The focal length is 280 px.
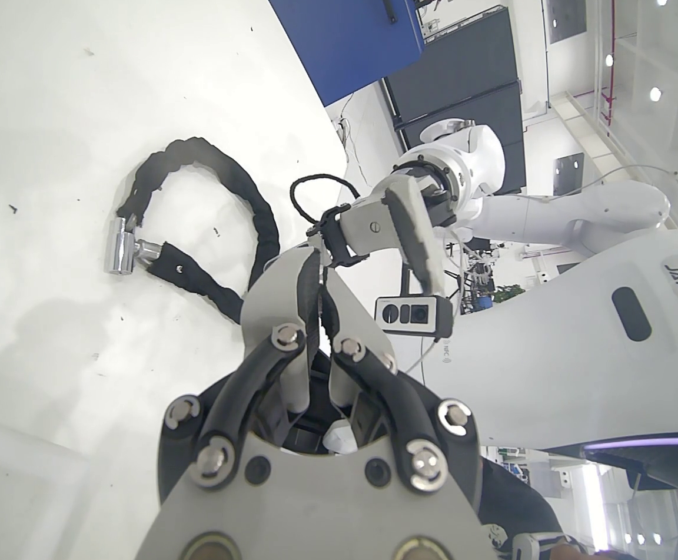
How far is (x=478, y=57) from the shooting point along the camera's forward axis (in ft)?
10.525

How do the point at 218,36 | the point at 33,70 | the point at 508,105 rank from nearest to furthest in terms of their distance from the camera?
the point at 33,70 < the point at 218,36 < the point at 508,105

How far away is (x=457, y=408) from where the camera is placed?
3.02 inches

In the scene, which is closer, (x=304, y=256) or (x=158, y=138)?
(x=304, y=256)

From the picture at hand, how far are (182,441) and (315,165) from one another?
0.597 meters

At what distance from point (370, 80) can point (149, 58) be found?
3.085ft

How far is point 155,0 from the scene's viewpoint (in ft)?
0.953

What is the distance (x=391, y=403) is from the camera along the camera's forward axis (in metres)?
0.074

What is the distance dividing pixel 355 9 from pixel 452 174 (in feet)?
3.291

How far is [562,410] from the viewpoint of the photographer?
356 mm

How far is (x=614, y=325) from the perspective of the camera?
0.329 meters

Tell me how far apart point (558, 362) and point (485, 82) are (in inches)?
166.31

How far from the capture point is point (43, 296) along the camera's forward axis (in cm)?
18.0

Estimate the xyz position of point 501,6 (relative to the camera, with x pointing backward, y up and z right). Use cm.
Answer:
(-287.7, 299.1, 180.0)

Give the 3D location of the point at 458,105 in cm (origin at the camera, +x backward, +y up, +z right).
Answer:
(-364.7, 228.7, 157.4)

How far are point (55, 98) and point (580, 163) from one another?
26.082 ft

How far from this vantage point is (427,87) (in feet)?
11.736

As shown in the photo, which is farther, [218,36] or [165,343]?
[218,36]

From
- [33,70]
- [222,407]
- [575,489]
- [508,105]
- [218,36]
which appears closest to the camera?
[222,407]

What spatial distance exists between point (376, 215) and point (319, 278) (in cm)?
10.0

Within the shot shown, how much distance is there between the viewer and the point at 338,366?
3.48 inches

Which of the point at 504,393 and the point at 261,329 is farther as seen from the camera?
the point at 504,393

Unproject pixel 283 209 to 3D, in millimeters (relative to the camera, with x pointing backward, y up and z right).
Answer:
(-466, 118, -93)
